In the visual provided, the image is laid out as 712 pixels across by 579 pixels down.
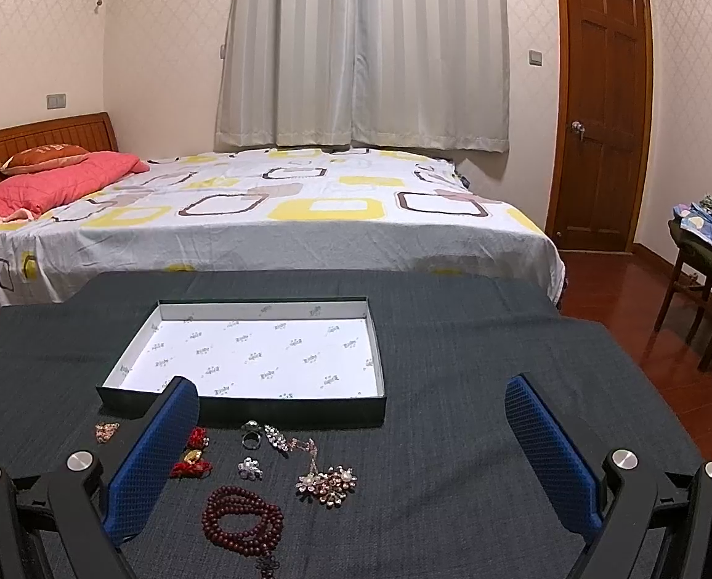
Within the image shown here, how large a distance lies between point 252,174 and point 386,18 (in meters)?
1.18

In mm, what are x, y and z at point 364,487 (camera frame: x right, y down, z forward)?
(8, 175, 301)

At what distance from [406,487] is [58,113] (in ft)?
7.92

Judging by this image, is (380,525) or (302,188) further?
(302,188)

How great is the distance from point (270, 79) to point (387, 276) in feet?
5.44

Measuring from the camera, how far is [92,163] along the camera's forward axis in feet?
4.40

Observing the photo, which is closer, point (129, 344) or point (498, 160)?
point (129, 344)

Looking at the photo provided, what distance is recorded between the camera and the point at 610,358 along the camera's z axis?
44.4 centimetres

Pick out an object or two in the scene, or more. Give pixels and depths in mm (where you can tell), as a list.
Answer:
- dark red bead bracelet [242,518]
- bed [254,213]: 830 mm
- flower brooch [326,483]: 298 mm
- tray [248,406]: 354 mm

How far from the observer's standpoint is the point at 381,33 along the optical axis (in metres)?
1.67

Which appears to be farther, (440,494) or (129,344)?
(129,344)

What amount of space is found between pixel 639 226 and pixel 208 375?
115.11 inches

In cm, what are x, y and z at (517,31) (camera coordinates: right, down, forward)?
(94.8, -148.2, 166.6)

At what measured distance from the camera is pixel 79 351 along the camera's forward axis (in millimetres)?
448

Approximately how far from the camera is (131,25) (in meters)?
1.63

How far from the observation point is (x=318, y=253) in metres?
0.76

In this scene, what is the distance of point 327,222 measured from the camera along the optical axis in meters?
0.75

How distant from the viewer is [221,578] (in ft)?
0.69
